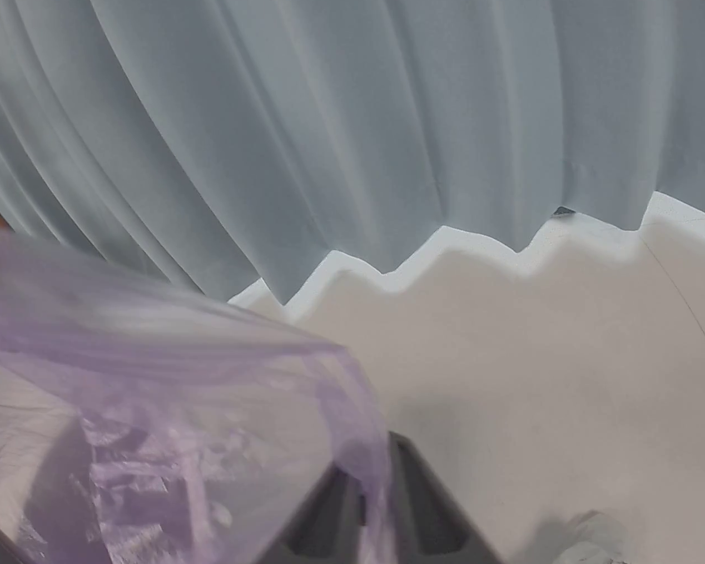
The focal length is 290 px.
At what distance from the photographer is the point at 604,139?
266mm

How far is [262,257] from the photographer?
43.9cm

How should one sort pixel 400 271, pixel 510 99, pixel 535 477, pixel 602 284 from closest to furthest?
1. pixel 535 477
2. pixel 510 99
3. pixel 602 284
4. pixel 400 271

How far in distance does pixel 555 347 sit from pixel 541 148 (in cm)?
24.4

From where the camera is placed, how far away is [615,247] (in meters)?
0.340

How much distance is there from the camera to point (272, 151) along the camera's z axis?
0.404m

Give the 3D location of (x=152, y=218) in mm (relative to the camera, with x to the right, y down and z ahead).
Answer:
(-348, -112, 441)

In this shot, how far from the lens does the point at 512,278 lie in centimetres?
37.6

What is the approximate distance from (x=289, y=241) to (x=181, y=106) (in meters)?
0.249

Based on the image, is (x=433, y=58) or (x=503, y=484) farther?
(x=433, y=58)

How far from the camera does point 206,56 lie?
0.300 m

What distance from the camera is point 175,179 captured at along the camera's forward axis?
431 mm

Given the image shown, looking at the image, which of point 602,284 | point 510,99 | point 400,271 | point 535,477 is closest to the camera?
point 535,477

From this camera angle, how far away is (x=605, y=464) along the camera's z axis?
0.573 feet

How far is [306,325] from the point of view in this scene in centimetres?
45.9

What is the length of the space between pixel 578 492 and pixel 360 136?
1.420ft

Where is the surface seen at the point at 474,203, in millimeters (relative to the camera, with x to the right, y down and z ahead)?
(178, -117, 393)

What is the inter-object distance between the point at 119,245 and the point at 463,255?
713 millimetres

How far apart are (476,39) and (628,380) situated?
1.285ft

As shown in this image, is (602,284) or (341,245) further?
(341,245)

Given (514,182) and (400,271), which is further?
(400,271)

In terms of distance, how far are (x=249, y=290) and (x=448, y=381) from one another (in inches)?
17.80

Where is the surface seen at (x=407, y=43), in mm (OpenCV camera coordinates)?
(60, -288, 285)
